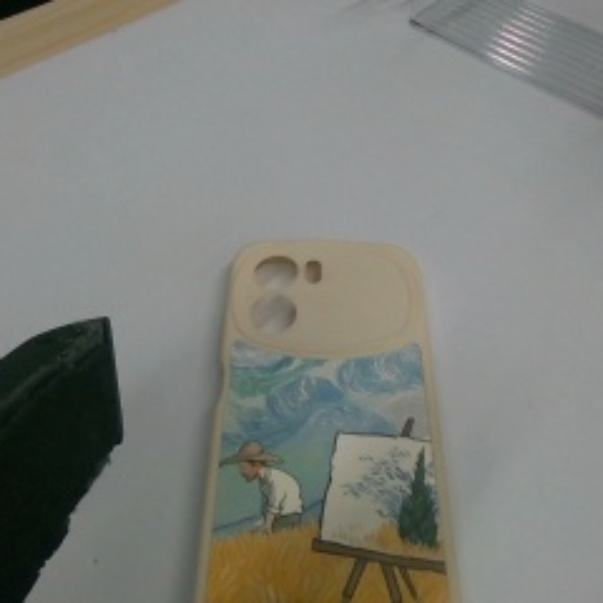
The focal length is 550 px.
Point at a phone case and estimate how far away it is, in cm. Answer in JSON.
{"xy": [327, 526], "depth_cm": 18.0}
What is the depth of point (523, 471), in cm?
20.5
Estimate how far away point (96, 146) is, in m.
0.287
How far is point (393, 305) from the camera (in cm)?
23.4
